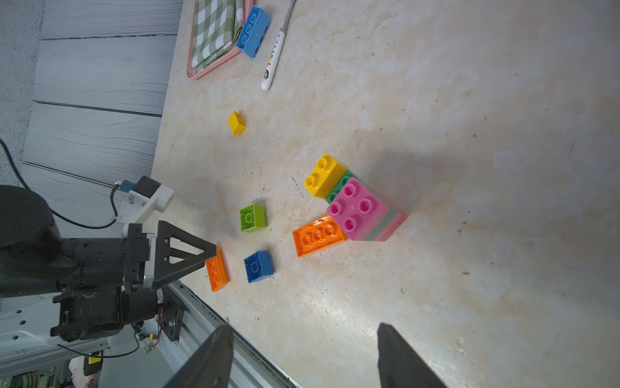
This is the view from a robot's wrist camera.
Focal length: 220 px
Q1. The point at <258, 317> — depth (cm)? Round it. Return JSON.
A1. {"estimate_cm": 30}

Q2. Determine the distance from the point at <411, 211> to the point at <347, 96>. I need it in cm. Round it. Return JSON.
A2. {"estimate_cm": 14}

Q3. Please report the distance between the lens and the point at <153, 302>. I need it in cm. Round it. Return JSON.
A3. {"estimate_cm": 44}

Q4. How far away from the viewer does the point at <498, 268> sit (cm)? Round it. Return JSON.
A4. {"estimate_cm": 16}

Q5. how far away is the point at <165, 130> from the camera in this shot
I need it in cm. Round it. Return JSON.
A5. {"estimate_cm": 57}

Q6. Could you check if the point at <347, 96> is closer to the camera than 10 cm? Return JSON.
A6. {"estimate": false}

